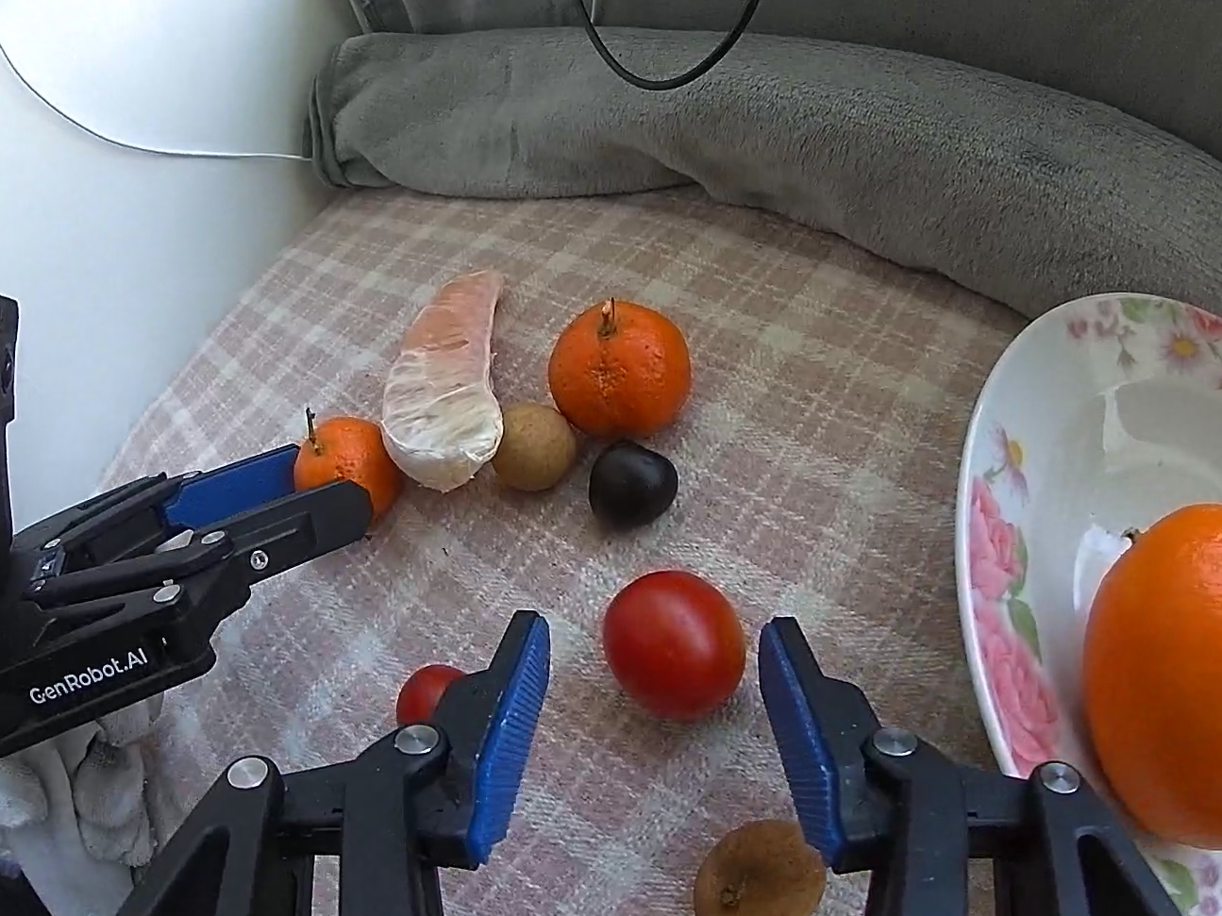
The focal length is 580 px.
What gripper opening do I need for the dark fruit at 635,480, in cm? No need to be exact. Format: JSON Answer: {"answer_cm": 2}
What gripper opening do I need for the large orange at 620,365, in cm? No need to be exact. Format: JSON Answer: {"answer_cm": 4}
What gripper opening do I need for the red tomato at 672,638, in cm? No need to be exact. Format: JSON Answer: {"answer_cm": 3}
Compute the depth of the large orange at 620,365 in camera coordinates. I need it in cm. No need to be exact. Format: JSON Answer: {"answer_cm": 15}
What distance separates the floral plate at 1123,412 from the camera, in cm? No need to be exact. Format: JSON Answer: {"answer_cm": 13}
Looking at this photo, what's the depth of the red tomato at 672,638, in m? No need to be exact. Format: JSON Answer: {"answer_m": 0.12}
